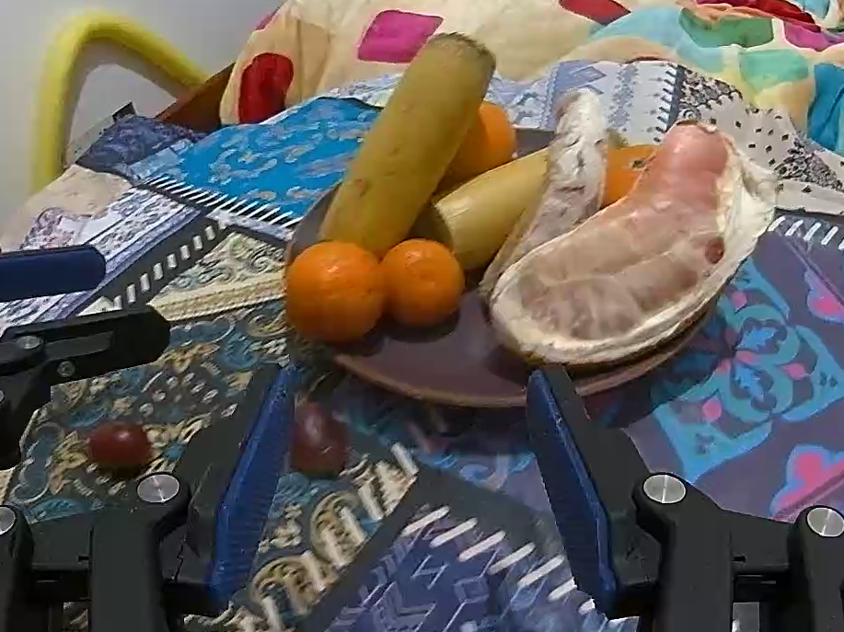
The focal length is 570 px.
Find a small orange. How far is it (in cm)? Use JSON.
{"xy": [424, 274], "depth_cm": 21.1}
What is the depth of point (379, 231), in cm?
22.0
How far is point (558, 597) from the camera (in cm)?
13.7
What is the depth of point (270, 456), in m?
0.096
